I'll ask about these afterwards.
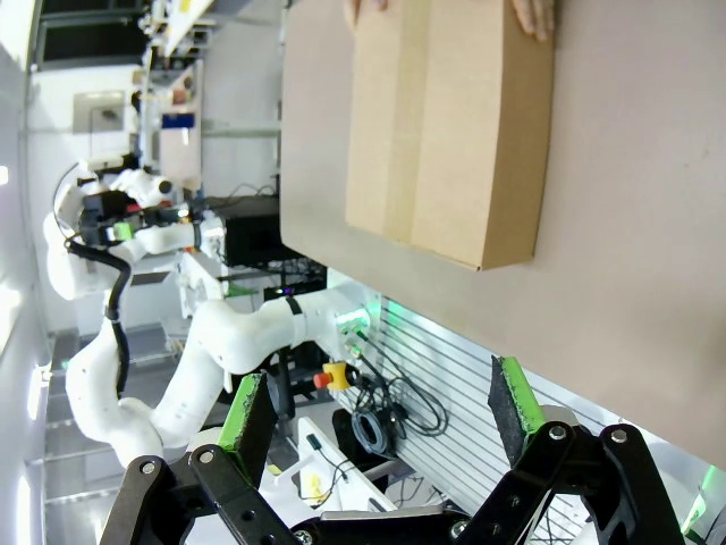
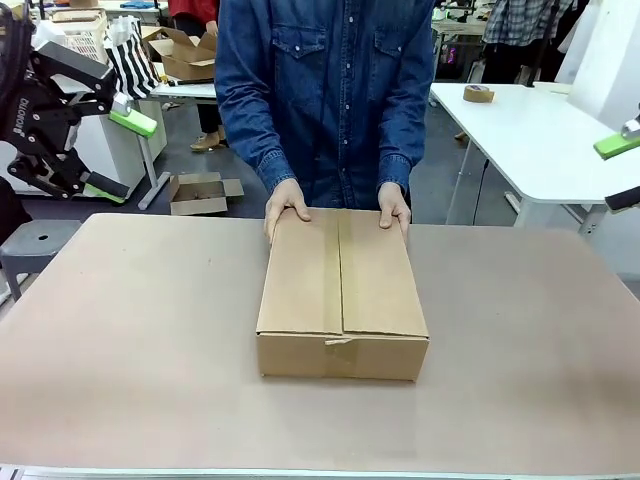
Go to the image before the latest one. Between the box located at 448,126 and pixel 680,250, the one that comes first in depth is pixel 680,250.
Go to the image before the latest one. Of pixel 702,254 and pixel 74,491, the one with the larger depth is pixel 74,491.
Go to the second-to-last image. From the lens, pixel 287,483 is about 108.6 cm away.
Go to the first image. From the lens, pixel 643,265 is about 35.1 cm away.
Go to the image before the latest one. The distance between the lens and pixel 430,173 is 44.2 cm.
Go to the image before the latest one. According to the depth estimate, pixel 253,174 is 345.7 cm from the camera.
